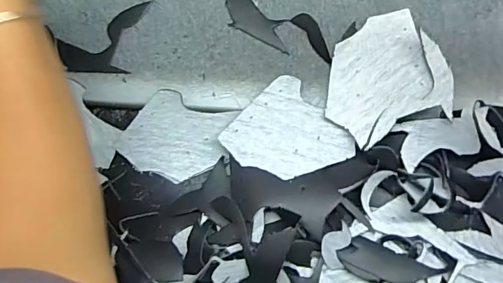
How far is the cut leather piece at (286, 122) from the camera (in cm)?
44.3
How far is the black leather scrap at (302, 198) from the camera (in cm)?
43.5
